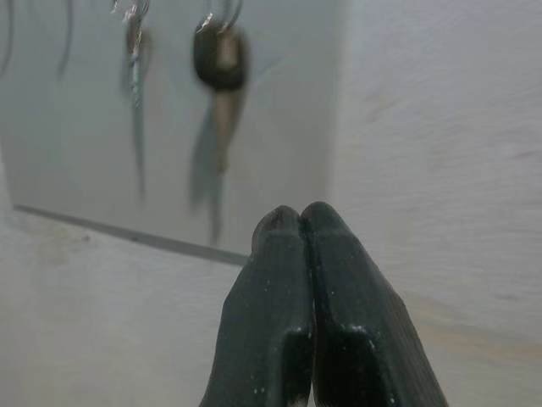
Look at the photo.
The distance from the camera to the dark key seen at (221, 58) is 19.8 centimetres.
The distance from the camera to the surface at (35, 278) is 32.8 centimetres.
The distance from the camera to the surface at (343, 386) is 6.0 centimetres.
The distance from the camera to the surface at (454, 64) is 16.3 centimetres.
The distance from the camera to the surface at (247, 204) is 21.7 centimetres.
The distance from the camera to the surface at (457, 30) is 15.9 centimetres.
